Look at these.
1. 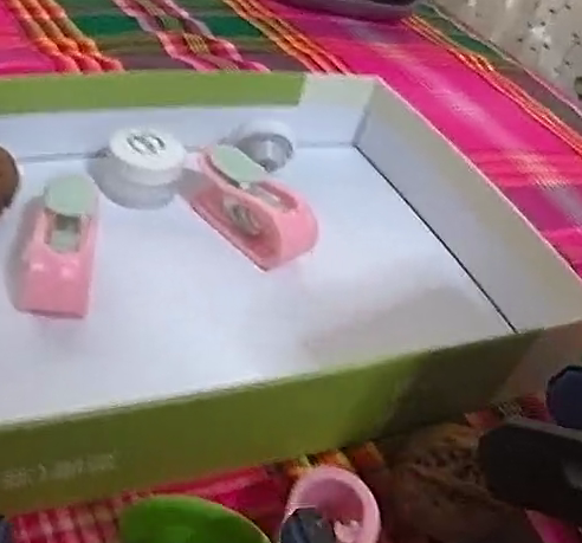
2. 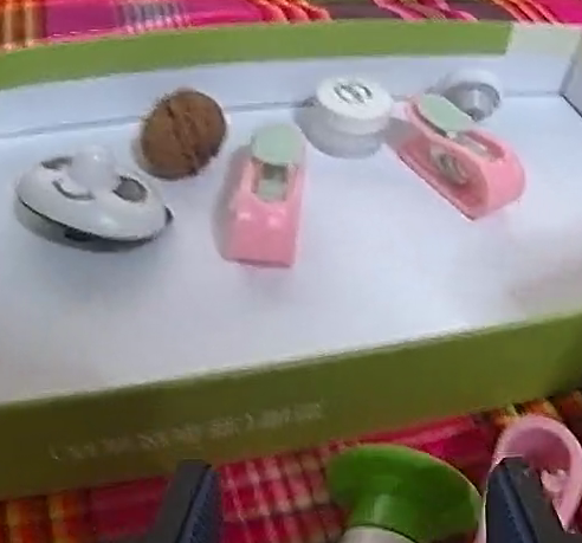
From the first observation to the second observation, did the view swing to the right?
No
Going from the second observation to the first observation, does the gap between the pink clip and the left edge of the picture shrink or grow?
Shrink
